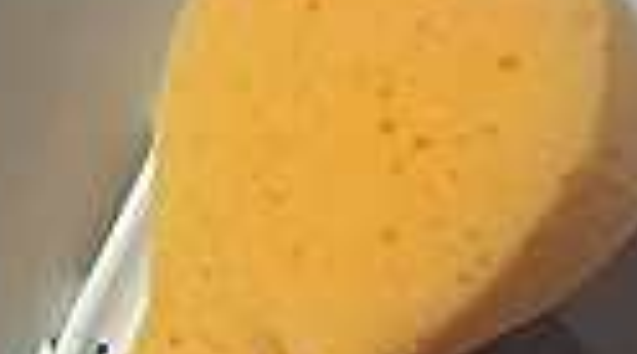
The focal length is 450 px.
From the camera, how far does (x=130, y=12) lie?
0.189 m

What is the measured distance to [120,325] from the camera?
0.221m

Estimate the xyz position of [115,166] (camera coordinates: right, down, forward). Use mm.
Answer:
(-100, -5, 210)

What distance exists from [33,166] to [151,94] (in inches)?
2.49

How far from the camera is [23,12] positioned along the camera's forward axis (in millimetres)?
166

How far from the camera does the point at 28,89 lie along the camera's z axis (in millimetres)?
177

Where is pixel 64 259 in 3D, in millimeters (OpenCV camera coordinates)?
(-129, 42, 213)

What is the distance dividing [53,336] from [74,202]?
79mm

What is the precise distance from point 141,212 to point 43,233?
1.89 inches

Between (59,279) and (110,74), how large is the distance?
4.29 inches

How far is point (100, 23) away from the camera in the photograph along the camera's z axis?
18.4 cm

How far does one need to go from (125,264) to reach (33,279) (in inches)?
1.84

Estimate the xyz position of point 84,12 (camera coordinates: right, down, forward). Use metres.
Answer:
(-0.099, -0.070, 0.179)

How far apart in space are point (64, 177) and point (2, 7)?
77 mm

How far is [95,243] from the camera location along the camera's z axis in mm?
218

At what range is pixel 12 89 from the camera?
173mm

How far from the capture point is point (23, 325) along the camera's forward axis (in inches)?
8.41

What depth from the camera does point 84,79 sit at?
18.8 centimetres
